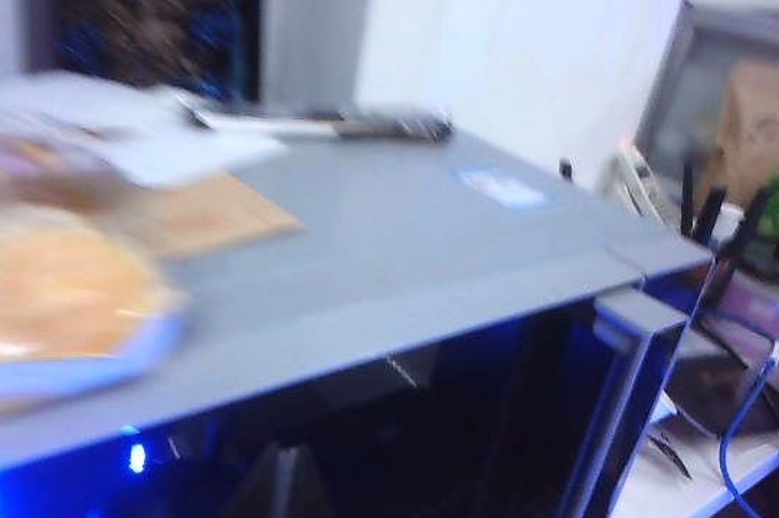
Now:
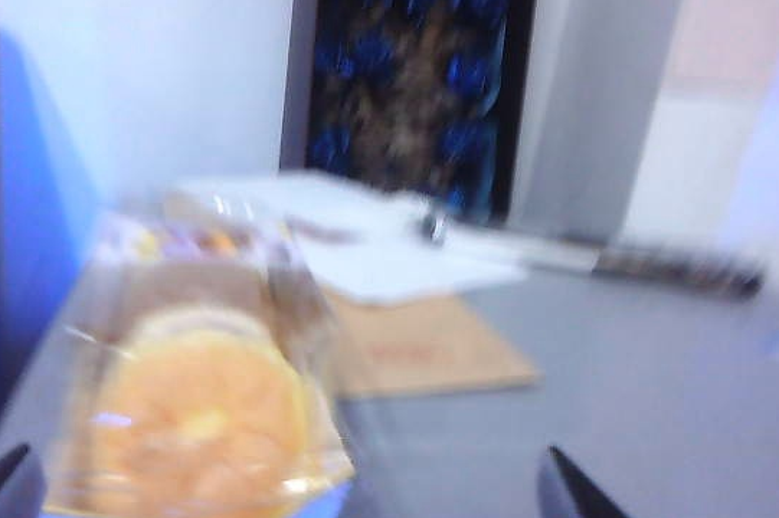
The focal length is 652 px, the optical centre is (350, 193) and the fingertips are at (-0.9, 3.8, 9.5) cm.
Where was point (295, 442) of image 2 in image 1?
[130, 293]
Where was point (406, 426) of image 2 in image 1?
[205, 272]
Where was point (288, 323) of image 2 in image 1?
[99, 212]
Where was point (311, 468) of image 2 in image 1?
[147, 307]
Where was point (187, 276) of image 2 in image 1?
[6, 184]
